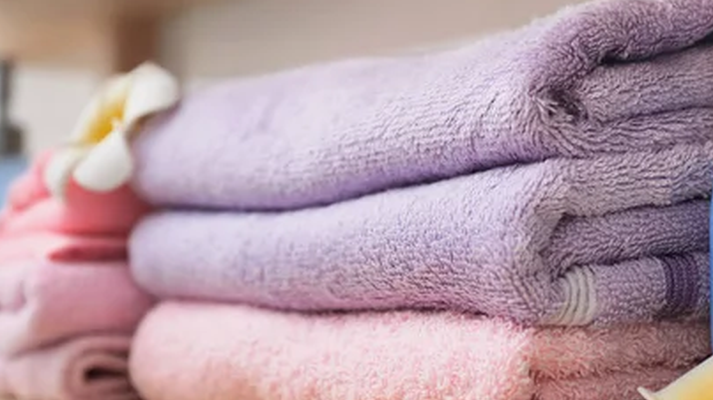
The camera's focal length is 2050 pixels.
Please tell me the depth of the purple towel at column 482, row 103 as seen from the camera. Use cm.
Around 70.8 centimetres.

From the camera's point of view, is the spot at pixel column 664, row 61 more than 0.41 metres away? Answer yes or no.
Yes

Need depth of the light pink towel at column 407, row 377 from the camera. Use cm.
73.2 centimetres.

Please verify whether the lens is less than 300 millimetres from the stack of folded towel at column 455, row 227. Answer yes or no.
No

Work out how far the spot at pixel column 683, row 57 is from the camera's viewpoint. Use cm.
The spot at pixel column 683, row 57 sits about 72.9 centimetres away.

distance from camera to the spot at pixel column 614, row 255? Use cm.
About 71.0 centimetres.

